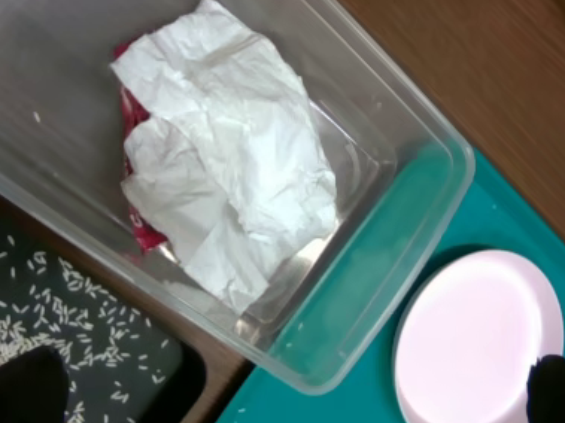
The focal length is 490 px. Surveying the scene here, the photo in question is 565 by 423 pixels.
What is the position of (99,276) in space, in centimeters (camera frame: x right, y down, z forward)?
(-12.4, 4.4, 33.5)

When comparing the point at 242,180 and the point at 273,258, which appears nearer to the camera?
the point at 242,180

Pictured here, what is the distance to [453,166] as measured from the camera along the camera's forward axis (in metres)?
0.308

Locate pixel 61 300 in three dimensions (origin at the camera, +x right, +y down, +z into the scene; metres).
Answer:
(-0.146, 0.059, 0.327)

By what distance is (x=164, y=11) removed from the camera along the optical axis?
33.4 cm

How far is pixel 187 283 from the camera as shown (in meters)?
0.340

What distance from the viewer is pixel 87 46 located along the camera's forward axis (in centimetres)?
32.0

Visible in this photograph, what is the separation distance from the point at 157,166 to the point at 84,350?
0.469 feet

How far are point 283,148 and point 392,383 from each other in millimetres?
231

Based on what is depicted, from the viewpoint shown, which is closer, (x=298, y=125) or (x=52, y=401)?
(x=52, y=401)

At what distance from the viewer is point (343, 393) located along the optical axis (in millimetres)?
401

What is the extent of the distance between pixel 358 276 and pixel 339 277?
1.8 centimetres

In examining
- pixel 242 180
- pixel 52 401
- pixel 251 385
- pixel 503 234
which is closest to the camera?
pixel 52 401

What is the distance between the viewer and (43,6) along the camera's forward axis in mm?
310

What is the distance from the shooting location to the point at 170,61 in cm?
29.0

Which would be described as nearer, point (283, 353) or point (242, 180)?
point (242, 180)

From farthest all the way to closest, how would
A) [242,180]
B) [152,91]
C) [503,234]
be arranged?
[503,234] → [242,180] → [152,91]

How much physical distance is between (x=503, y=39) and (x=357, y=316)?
29.9cm

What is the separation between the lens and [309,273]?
0.377 meters

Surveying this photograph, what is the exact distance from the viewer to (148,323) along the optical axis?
34.6 centimetres

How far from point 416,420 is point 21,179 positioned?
1.185ft

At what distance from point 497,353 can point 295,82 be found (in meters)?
0.318

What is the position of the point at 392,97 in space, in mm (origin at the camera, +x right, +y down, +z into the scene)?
(70, -72, 304)
